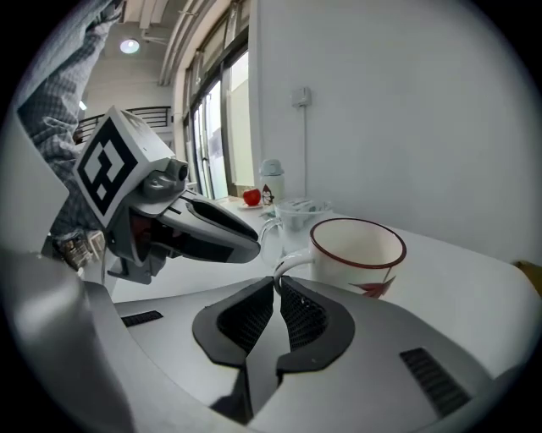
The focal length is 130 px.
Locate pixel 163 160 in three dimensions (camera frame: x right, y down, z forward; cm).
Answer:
(-11.6, -5.7, 10.3)

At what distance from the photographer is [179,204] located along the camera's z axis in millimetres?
109

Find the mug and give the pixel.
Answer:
(359, 253)

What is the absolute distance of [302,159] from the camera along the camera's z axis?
566 mm

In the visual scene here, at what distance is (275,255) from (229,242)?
150 mm

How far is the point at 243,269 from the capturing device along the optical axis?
21.9cm

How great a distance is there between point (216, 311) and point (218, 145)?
2142mm

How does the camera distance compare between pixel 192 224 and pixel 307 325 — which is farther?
pixel 192 224

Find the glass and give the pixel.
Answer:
(301, 222)

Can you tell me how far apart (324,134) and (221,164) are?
5.539ft

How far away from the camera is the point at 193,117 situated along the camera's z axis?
2.31 metres

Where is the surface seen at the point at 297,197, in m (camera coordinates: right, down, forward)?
(0.115, -0.088, 0.646)

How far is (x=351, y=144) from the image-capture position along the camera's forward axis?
15.98 inches

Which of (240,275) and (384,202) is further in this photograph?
(384,202)

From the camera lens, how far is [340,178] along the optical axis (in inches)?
18.77

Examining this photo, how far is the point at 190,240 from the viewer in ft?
0.32

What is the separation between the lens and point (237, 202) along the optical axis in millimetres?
654

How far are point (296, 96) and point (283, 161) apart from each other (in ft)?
1.06

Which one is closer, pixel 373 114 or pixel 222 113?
pixel 373 114
